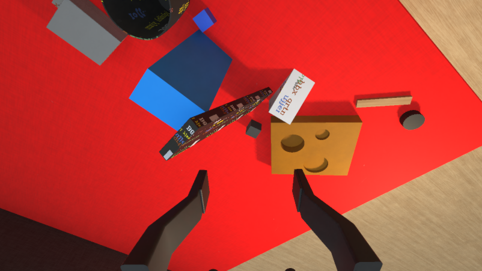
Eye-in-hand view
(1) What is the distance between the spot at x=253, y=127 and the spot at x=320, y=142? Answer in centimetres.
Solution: roughly 13.1 cm
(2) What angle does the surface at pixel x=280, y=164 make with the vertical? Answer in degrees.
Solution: roughly 90°
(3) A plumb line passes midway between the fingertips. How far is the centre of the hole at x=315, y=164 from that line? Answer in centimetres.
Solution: roughly 22.0 cm
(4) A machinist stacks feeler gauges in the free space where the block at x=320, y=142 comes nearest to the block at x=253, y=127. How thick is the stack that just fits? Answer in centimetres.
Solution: roughly 1.8 cm
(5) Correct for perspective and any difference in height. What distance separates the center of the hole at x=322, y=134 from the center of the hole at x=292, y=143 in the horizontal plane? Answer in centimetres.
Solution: roughly 5.8 cm
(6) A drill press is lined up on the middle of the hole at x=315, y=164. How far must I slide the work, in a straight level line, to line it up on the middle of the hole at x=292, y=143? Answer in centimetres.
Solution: roughly 7.5 cm
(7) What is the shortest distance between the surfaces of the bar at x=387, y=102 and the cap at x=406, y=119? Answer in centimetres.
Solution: roughly 1.7 cm
